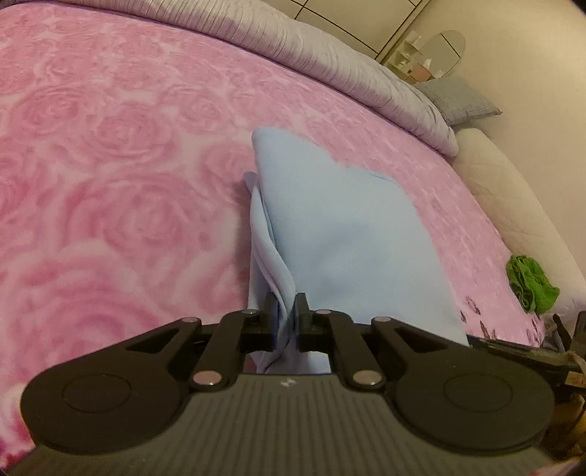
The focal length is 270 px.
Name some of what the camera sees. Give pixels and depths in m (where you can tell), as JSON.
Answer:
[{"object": "light blue cloth", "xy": [344, 234]}, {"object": "pink rose-patterned bed", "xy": [110, 176], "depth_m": 0.173}]

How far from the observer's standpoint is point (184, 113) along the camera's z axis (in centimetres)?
28.0

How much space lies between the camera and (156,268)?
0.154 m

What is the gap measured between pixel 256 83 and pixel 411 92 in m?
0.806

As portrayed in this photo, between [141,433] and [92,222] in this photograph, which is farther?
[92,222]

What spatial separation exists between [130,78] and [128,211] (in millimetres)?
233

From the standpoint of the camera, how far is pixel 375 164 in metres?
0.518

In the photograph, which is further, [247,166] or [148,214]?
[247,166]

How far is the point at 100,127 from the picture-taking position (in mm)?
195

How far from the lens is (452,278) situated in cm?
38.4

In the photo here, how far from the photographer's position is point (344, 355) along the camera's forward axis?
0.229 feet

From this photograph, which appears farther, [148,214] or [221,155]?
[221,155]

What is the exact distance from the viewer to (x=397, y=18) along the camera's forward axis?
1378mm

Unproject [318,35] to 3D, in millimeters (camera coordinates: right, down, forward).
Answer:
(92, -650, 702)

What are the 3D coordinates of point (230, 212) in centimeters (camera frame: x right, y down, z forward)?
(-4.9, -1.9, 22.1)

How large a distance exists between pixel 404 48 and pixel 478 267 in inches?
68.98

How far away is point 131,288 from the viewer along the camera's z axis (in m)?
0.136

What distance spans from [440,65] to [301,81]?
1.345 metres
